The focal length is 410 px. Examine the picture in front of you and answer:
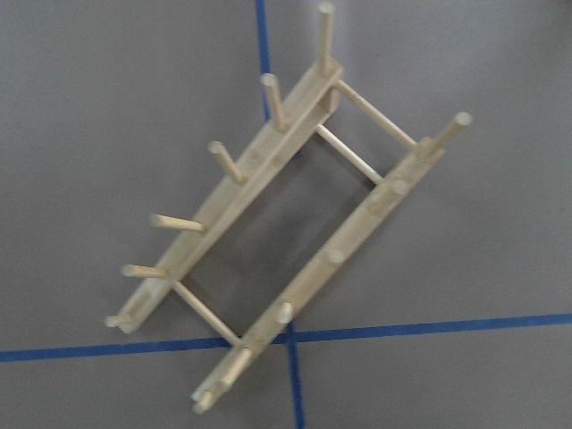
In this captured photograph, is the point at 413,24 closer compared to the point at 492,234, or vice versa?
the point at 492,234

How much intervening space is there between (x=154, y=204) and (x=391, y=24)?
31.8cm

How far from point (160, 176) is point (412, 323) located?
0.967 feet

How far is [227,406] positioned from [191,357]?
2.26 inches

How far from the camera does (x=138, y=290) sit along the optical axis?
0.399 meters

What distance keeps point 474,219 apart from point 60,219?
1.386ft

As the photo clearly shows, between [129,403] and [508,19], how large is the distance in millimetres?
557

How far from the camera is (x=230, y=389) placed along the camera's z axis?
15.78 inches

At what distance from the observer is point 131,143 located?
0.439 metres

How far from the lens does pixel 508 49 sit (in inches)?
17.26

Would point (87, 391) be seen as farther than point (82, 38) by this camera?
No

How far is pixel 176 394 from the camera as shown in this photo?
402 mm

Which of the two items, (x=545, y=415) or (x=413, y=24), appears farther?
(x=413, y=24)

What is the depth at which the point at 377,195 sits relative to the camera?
1.229 ft

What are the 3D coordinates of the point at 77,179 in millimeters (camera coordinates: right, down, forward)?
(-219, -39, 436)

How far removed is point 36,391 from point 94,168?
231mm

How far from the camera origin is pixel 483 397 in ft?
1.286

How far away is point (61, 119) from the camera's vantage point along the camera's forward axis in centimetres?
44.5

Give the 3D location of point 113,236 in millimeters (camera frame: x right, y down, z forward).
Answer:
(-177, 21, 426)

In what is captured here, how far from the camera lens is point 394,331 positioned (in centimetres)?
40.3

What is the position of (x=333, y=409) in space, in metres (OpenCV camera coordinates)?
(0.046, 0.185, 0.397)
